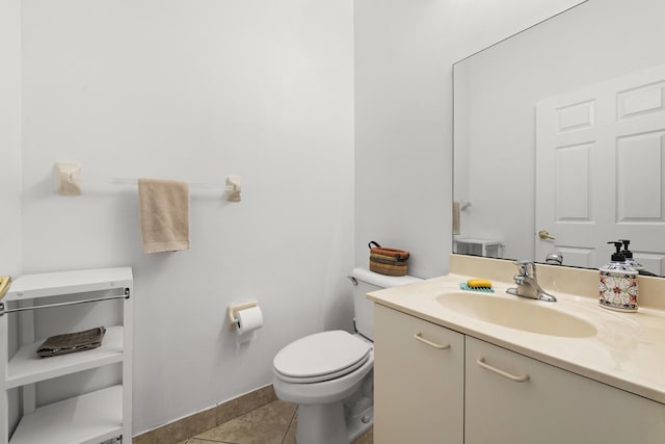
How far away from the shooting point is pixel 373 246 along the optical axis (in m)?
1.73

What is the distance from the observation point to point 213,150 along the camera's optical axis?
1345 mm

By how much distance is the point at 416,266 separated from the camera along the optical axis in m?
1.47

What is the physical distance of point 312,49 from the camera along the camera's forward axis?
167cm

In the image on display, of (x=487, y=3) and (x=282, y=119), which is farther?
(x=282, y=119)

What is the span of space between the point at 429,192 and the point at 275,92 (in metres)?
1.02

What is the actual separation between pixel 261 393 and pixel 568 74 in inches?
78.4

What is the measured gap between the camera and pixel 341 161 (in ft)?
5.95

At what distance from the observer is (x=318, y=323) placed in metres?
1.73

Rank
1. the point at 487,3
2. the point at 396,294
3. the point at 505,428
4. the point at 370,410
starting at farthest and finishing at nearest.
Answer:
1. the point at 370,410
2. the point at 487,3
3. the point at 396,294
4. the point at 505,428

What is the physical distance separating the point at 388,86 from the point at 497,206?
3.11 feet

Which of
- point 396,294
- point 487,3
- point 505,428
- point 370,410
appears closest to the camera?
point 505,428

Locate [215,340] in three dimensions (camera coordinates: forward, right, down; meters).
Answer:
(1.37, -0.59, 0.60)

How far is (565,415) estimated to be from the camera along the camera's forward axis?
52cm

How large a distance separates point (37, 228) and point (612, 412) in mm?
1687

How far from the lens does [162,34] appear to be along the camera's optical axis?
1.22 metres

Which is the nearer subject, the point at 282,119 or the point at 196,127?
the point at 196,127

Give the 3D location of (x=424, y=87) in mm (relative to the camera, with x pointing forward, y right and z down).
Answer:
(1414, 480, -700)

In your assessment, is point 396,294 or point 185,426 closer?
point 396,294

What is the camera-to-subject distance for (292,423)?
1398 millimetres

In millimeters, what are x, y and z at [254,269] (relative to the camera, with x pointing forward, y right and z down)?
(1474, -427, 260)

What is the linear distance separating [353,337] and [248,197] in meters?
0.91

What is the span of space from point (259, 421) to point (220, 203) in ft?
3.77
